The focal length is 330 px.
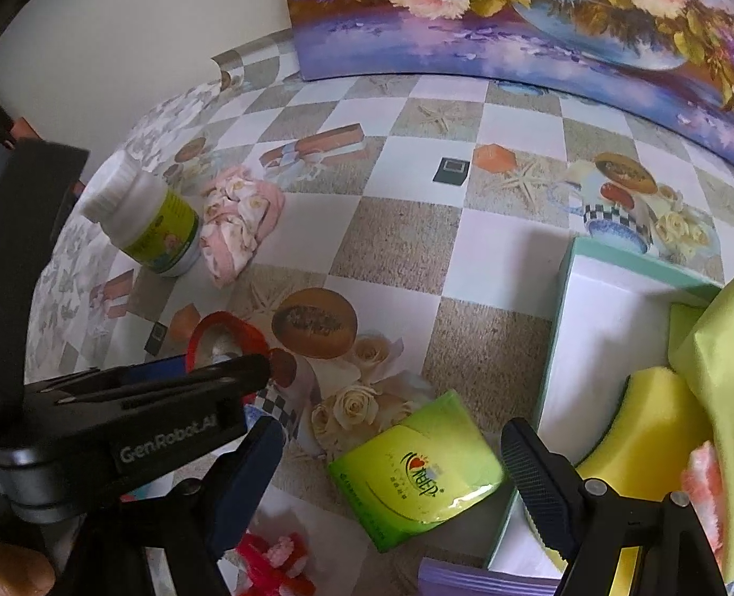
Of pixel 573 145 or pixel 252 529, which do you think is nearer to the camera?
pixel 252 529

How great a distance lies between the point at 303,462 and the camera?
146 millimetres

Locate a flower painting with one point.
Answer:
(544,26)

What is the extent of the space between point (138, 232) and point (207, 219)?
52 millimetres

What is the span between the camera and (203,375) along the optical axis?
10.8 centimetres

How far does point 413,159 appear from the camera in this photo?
21.1cm

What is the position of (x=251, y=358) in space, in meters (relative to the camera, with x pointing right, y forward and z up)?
(-0.057, 0.150, -0.028)

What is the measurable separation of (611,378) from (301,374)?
0.16 m

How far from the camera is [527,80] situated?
8.83 inches

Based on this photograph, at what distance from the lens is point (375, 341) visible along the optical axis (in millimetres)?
164

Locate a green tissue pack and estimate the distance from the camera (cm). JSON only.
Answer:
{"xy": [422, 471], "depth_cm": 11.1}

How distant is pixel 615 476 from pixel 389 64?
362 mm

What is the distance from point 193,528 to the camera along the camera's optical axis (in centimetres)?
5.1

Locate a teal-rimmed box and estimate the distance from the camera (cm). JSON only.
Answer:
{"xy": [597, 328], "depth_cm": 13.3}

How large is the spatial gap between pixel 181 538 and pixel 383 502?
8.4cm

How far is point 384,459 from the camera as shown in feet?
0.39

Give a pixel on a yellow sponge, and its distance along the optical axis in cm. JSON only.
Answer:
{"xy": [645, 434], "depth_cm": 8.3}

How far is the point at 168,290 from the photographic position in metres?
0.22

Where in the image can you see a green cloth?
[724,392]

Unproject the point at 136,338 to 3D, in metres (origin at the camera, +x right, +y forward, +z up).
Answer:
(-0.187, 0.214, -0.027)

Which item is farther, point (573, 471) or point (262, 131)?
point (262, 131)

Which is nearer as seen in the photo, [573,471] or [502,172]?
[573,471]
